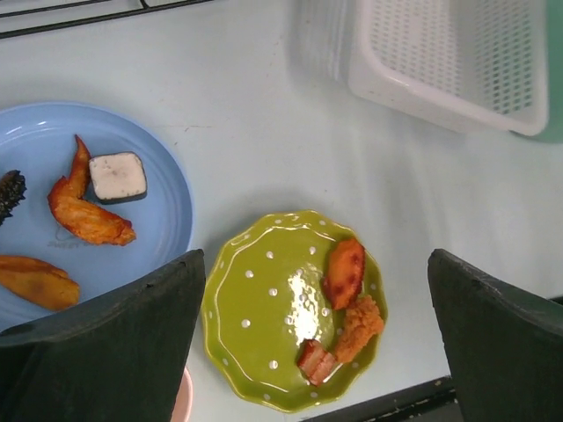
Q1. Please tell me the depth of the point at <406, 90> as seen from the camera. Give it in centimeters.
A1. 37.2

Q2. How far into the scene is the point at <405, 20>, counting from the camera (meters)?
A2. 0.520

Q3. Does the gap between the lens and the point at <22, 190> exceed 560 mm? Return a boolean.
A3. False

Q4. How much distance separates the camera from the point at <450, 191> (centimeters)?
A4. 49.3

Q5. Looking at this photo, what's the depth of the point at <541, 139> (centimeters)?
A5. 56.0

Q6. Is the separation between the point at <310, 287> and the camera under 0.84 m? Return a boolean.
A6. True

